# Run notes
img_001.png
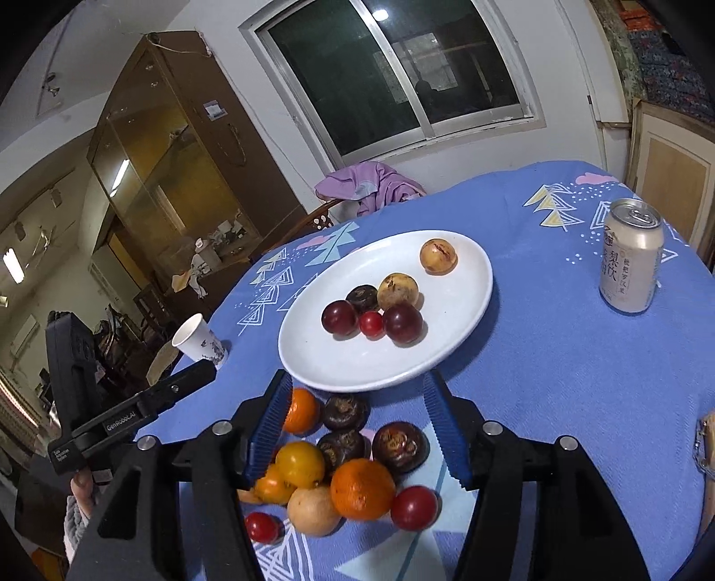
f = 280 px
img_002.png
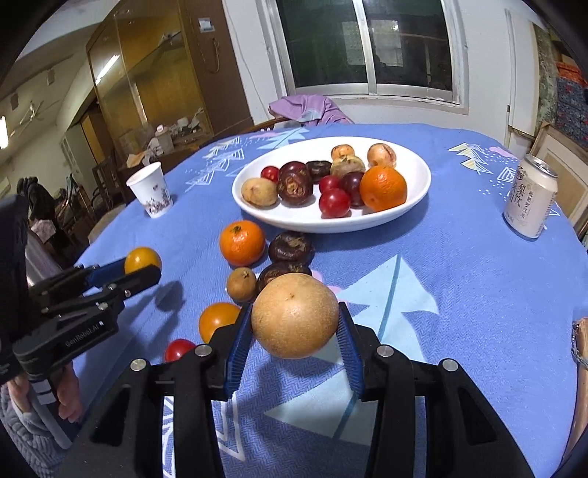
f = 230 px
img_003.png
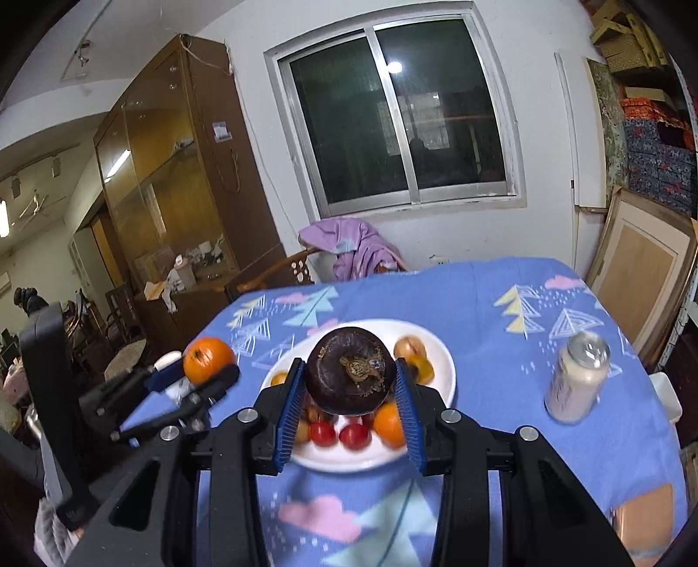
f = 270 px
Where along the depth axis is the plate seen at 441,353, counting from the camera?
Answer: 33.1 centimeters
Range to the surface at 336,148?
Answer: 136.2 centimeters
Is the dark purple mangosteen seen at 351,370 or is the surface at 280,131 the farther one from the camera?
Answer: the surface at 280,131
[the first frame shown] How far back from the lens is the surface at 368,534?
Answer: 14.8 centimeters
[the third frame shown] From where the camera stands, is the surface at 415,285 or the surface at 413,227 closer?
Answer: the surface at 415,285
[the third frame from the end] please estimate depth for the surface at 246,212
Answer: 114.9 centimeters
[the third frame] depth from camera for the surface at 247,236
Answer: 129.4 centimeters
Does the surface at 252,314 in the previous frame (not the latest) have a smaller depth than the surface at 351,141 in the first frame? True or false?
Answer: true
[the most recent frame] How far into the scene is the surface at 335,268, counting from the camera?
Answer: 124.9 centimeters
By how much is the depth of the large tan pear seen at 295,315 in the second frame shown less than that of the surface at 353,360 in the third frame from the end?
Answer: 18.2 centimeters
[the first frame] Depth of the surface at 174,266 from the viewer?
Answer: 164.2 centimeters
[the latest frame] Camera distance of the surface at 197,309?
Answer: 123.9 centimeters
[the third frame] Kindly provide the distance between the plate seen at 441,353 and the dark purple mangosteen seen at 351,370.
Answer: 25.2 centimeters
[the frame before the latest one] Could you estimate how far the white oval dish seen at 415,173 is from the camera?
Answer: 25.3 centimeters
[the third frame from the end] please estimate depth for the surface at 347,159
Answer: 140.7 centimeters
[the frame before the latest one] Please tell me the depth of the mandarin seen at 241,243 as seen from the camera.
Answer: 19.9 centimeters
